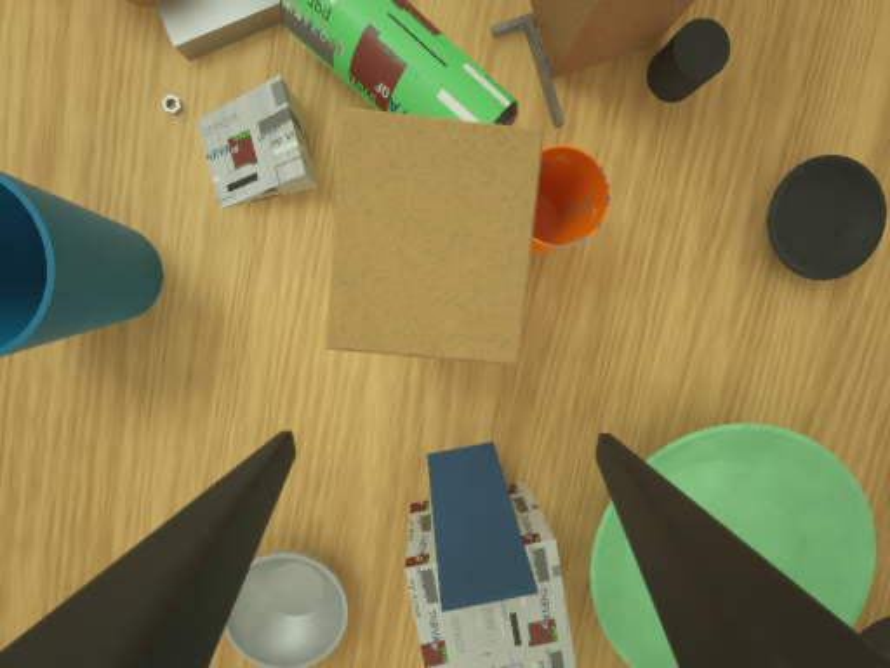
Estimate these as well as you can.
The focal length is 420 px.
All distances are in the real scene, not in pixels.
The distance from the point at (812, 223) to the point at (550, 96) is 8 inches.
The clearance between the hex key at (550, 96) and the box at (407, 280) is 3 inches.
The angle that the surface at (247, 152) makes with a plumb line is 65°.
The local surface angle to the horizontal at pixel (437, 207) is 0°.
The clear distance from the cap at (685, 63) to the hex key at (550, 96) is 2 inches.
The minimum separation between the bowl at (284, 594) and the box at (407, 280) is 6 inches.
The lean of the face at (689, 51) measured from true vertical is 90°.
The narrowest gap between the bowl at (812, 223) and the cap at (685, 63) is 3 inches.
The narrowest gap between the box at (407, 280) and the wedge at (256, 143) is 2 inches.
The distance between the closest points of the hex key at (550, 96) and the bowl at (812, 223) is 5 inches.
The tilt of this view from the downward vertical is 6°.
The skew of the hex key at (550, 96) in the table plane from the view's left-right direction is 71°.
